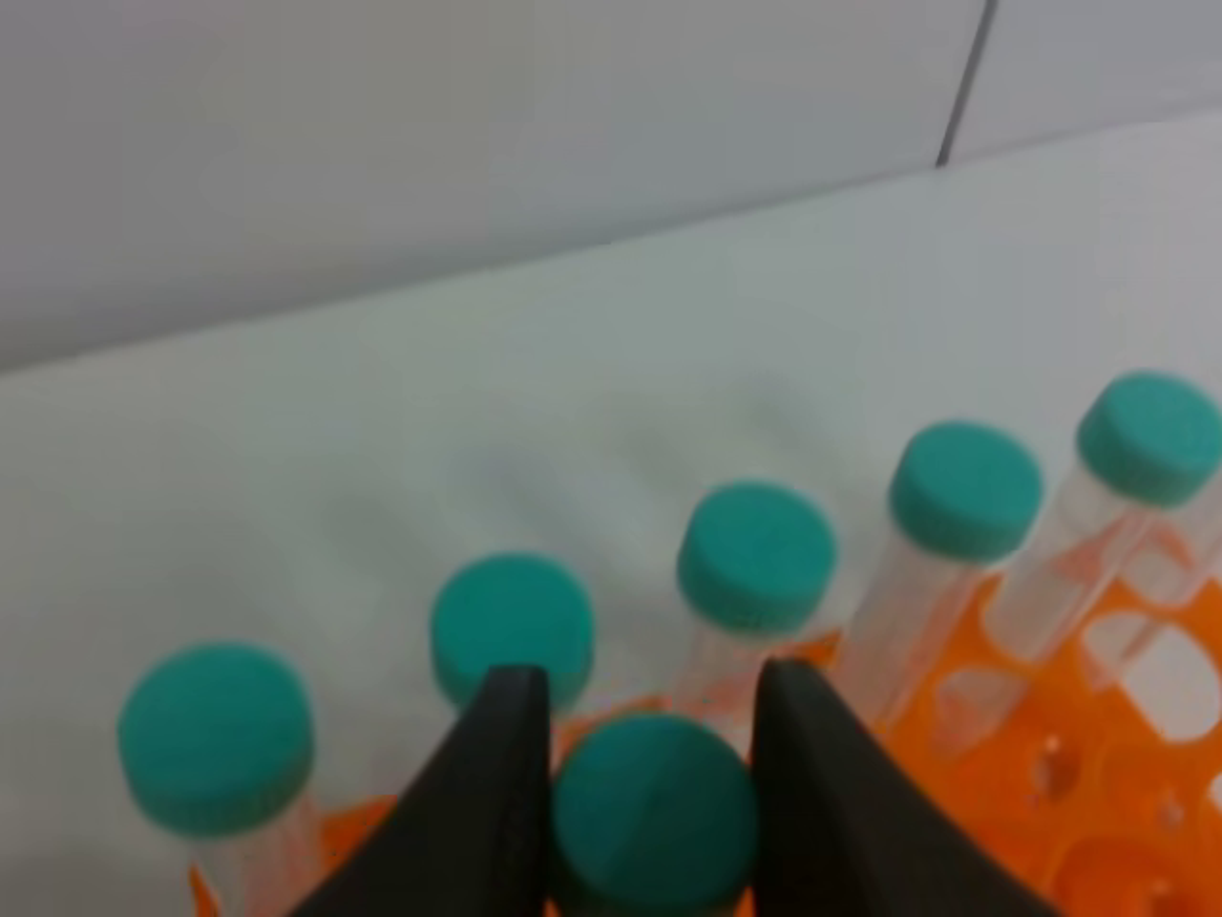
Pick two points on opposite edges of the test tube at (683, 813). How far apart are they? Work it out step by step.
True size: about 1.9 cm
Endpoints: (550, 813), (757, 813)
Apparent size = 757 - 550 = 207 px
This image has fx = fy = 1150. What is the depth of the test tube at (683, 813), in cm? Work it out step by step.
Depth = focal length * true size / apparent size = 1150 * 1.9 / 207 = 10.6 cm
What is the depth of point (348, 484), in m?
0.293
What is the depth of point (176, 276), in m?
0.317
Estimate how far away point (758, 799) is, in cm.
11.7
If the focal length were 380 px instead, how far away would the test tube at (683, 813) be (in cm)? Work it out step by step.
Depth = focal length * true size / apparent size = 380 * 1.9 / 207 = 3.5 cm
